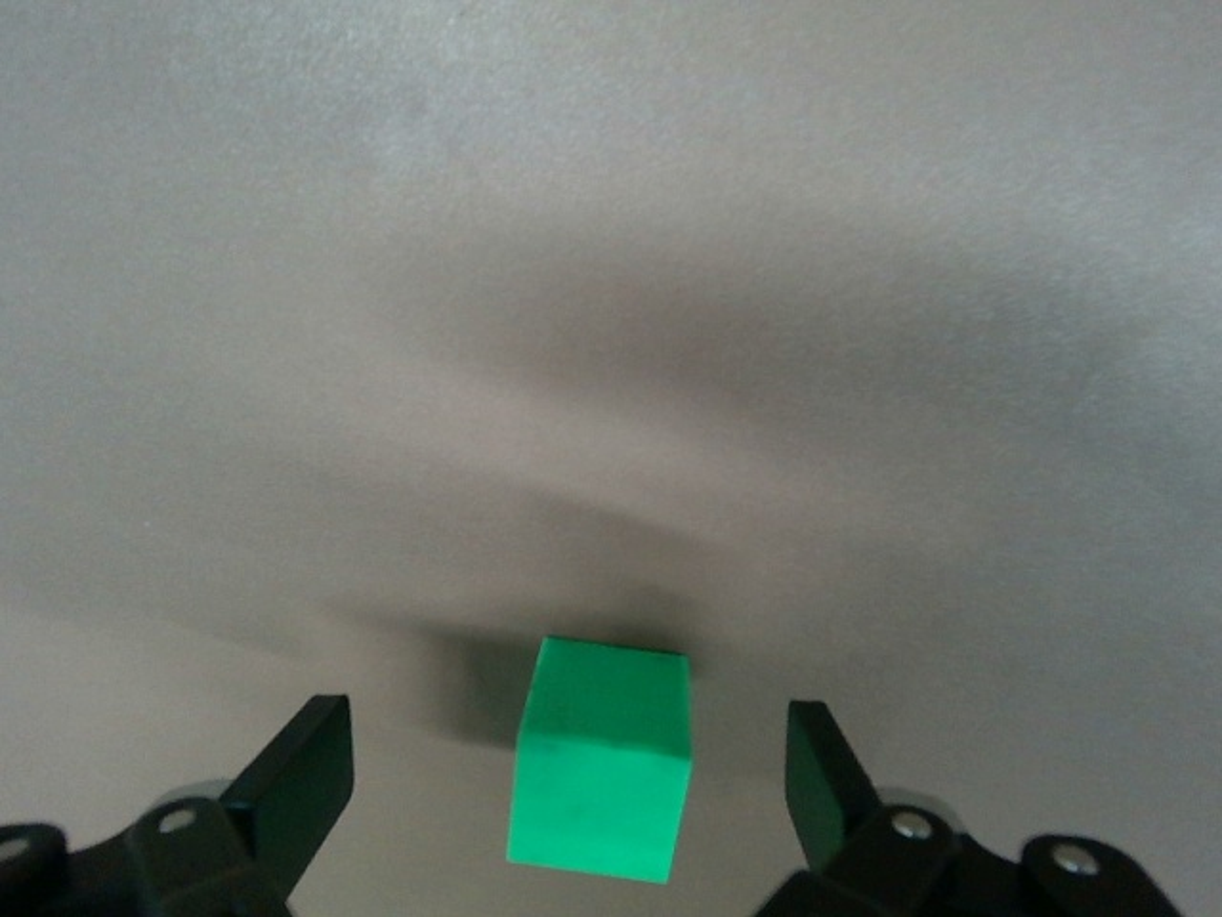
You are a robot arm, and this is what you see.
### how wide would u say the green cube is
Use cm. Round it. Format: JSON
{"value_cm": 3}

